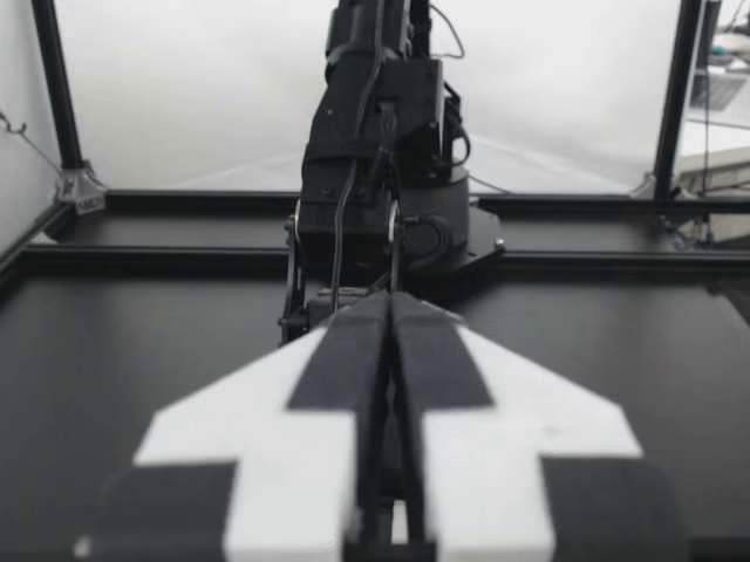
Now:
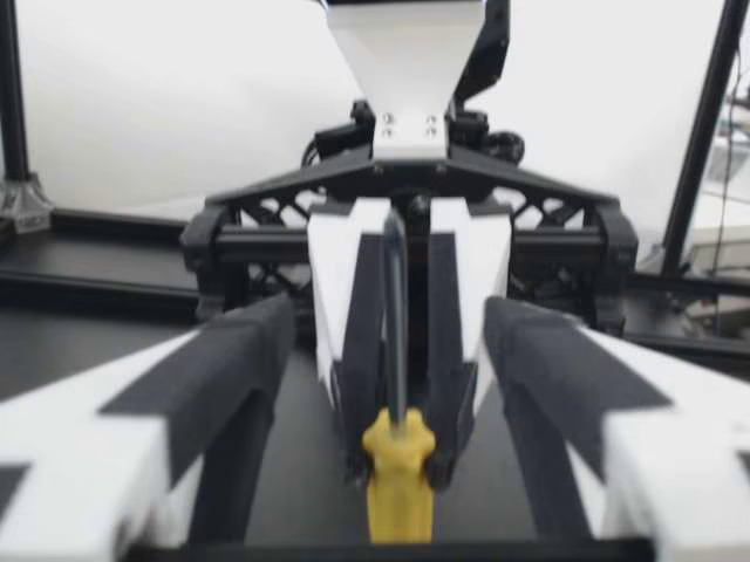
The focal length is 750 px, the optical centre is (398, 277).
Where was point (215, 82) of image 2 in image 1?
[236, 63]
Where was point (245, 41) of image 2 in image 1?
[259, 23]
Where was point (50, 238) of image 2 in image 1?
[108, 215]
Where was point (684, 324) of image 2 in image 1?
[677, 241]
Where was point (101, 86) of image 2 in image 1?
[136, 76]
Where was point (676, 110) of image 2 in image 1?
[657, 47]
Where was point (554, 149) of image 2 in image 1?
[549, 93]
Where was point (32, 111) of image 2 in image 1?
[79, 106]
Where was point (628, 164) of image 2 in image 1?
[618, 101]
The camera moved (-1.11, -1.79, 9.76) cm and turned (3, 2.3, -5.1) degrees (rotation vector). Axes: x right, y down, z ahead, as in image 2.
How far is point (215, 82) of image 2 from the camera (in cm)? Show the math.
In image 1: (236, 63)
Lens distortion: small
Corrected for the turn = (236, 63) rotated by (-3, -2.3, 5.1) degrees = (225, 88)
Shift in x = 225 − 215 = 10 px
Pixels from centre = 225 − 398 = -173 px
Depth = (focal length × move right − pixels from centre × move ahead) / shift = (750 × (-1.11) − (-173) × 9.76) / 10 = (-832.5 − (-1688.48)) / 10 = 855.98 / 10 = 85.6 cm
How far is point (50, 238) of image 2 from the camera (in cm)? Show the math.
In image 1: (108, 215)
Lens distortion: small
Corrected for the turn = (108, 215) rotated by (-3, -2.3, 5.1) degrees = (79, 226)
Shift in x = 79 − 50 = 29 px
Pixels from centre = 79 − 398 = -319 px
Depth = (focal length × move right − pixels from centre × move ahead) / shift = (750 × (-1.11) − (-319) × 9.76) / 29 = (-832.5 − (-3113.44)) / 29 = 2280.94 / 29 = 78.7 cm
